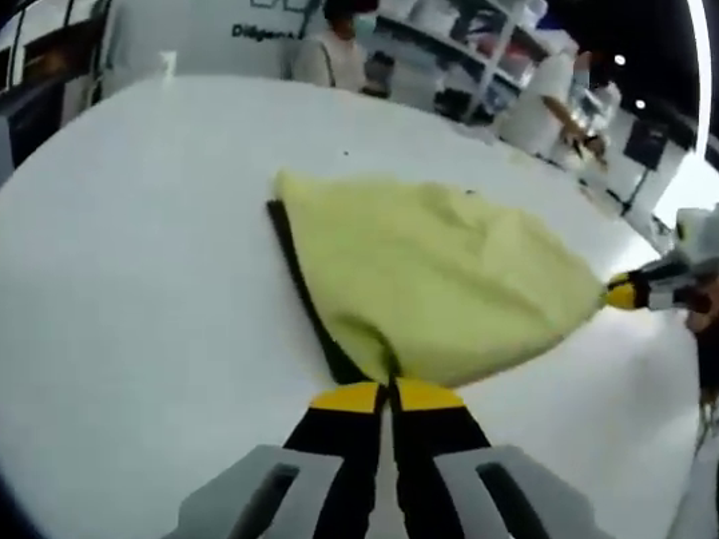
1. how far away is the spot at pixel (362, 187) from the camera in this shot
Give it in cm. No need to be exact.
About 26 centimetres
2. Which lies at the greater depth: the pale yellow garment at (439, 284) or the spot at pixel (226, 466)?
The pale yellow garment at (439, 284)
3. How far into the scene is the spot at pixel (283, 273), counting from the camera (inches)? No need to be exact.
About 7 inches
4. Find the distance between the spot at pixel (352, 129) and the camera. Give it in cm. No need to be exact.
About 45 centimetres
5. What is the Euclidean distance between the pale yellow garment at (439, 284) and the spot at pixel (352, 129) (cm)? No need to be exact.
About 38 centimetres
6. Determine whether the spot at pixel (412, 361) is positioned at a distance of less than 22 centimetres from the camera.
Yep
